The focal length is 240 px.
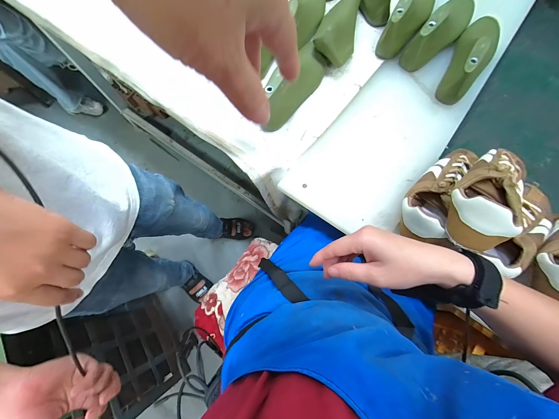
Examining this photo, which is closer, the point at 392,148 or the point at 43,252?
the point at 43,252

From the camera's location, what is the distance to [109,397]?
35.8cm

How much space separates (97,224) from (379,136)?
22.60 inches

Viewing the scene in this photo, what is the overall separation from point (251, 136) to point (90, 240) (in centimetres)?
36.9

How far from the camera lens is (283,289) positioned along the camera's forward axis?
360 mm

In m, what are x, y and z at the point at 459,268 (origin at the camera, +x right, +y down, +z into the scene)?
(0.169, 0.056, 0.221)

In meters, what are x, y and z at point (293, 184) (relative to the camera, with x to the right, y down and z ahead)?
(0.028, -0.053, 0.491)

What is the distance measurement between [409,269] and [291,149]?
363 millimetres

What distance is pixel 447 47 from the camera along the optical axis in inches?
22.94

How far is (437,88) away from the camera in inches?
21.07

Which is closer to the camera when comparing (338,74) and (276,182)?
(276,182)

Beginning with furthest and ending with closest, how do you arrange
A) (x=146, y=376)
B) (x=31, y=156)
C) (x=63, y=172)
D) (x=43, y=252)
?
(x=146, y=376)
(x=63, y=172)
(x=31, y=156)
(x=43, y=252)

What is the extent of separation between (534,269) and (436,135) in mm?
302

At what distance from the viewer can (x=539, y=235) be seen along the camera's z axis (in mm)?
381

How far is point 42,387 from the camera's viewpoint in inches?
12.05

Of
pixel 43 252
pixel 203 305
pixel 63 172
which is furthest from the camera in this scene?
pixel 203 305

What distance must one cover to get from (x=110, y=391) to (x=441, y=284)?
1.593 ft

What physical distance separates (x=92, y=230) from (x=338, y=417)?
45.2 cm

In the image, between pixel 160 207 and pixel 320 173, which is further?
pixel 160 207

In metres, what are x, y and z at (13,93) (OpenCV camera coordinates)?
(-1.754, -0.764, 1.553)

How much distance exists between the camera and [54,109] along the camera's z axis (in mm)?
1600

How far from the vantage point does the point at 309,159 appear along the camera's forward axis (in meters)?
0.505

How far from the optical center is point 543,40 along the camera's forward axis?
0.693m
